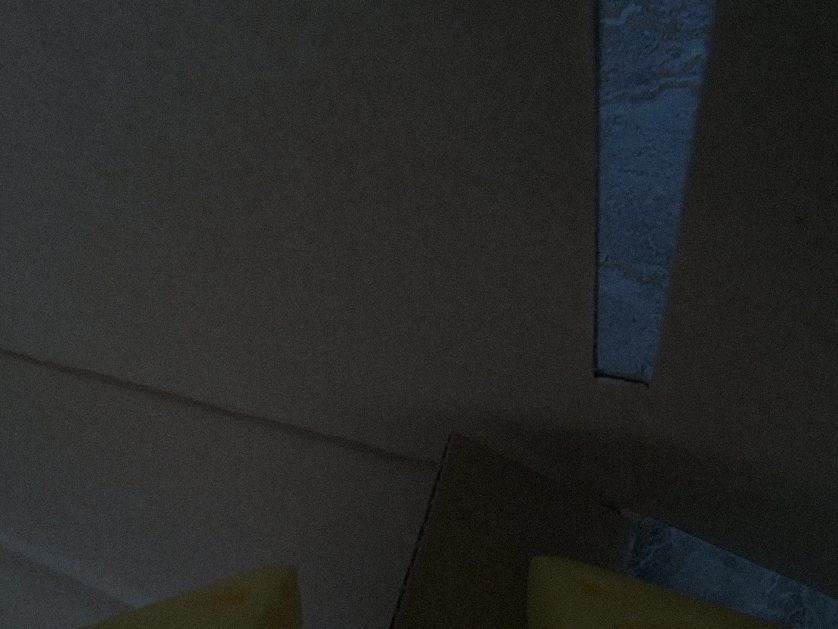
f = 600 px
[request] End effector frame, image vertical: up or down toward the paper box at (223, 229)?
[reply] It's up.
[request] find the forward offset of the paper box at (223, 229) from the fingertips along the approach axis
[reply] Close to 1.8 cm.
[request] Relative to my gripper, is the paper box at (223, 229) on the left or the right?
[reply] Going by the photo, left.
